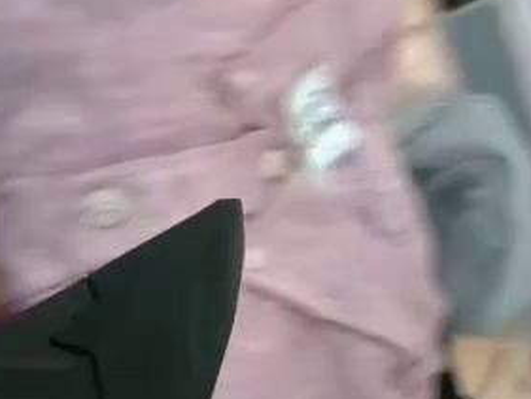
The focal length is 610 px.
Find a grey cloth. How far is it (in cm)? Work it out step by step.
Pixel: (471, 161)
Opposite edges: (452, 93), (514, 316)
Apparent span = √((514 − 452)² + (316 − 93)²) = 231 px
True span ≈ 14.5 cm
Depth = focal length × true span / apparent span = 610 × 14.5 / 231 = 38.3 cm
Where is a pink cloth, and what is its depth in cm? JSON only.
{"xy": [155, 31], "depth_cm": 22.4}
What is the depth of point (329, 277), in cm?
27.0
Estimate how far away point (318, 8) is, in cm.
29.0
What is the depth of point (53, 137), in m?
0.197
